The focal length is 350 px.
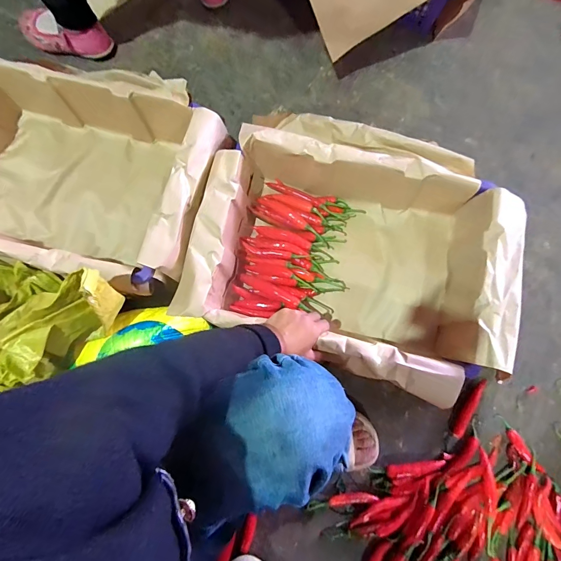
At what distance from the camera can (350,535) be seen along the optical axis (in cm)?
63.1

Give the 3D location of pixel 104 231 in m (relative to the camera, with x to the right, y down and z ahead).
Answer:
(-0.354, -0.100, 0.706)

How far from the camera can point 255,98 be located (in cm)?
82.4

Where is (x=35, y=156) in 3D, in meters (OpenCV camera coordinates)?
(-0.522, -0.264, 0.746)

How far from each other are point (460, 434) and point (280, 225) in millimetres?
531

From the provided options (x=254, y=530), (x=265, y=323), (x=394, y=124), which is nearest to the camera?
(x=265, y=323)

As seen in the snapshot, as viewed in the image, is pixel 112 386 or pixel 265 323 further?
pixel 265 323

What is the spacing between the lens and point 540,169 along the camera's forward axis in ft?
2.632

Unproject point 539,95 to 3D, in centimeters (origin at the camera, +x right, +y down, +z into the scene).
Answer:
(61.0, -43.6, 82.6)

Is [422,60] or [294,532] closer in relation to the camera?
[294,532]

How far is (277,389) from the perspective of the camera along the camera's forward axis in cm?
27.3

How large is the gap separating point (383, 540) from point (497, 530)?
208mm

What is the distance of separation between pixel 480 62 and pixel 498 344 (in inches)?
28.73

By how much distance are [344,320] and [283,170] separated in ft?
1.103

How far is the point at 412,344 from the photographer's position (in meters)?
0.678

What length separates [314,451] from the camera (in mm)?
260

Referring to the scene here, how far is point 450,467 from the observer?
25.40 inches

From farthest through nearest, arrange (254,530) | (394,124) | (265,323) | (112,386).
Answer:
(394,124) > (254,530) > (265,323) > (112,386)

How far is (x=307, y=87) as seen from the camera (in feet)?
2.711

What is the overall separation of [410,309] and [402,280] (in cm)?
5.9

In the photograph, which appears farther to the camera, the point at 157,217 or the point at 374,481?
the point at 374,481

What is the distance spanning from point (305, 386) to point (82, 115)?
2.512 ft

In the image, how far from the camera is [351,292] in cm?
70.6
